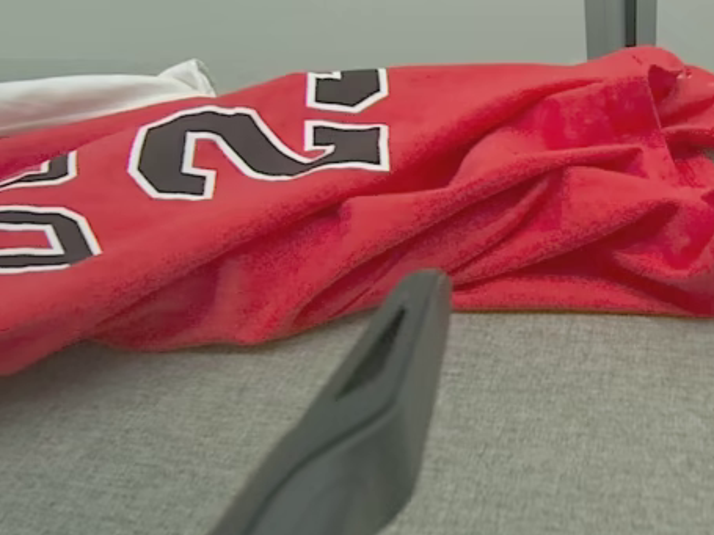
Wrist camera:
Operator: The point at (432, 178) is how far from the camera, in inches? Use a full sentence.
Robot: The depth of the point at (432, 178) is 10.1 inches.
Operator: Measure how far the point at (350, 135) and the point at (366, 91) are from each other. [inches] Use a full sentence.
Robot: Measured in 3D, the distance from the point at (350, 135) to the point at (366, 91) is 1.0 inches.
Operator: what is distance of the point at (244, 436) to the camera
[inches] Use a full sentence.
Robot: The point at (244, 436) is at a depth of 8.7 inches.
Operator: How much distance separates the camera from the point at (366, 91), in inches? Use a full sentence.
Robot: The point at (366, 91) sits 11.5 inches from the camera.
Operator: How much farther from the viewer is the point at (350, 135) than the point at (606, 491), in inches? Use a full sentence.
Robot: Along the optical axis, the point at (350, 135) is offset behind the point at (606, 491) by 3.9 inches.
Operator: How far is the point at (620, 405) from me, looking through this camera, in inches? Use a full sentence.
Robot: The z-distance from the camera to the point at (620, 405) is 7.7 inches.
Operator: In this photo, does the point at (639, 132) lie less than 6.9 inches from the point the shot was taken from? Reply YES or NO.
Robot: NO
